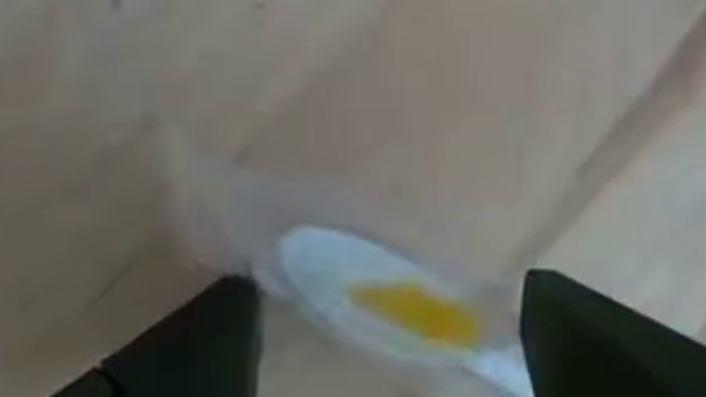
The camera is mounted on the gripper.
### Kindly provide the distance between the surface at 305,203 and the surface at 288,381. (Unit: millimetres)
26

### The surface at 79,196 and the surface at 77,169: distance, in millimetres?
3

### Is the surface at 664,286 more distant from the camera than 100 mm? (Y/N)
Y

### Estimate depth: the surface at 77,169. (Unit: millimetres)
93

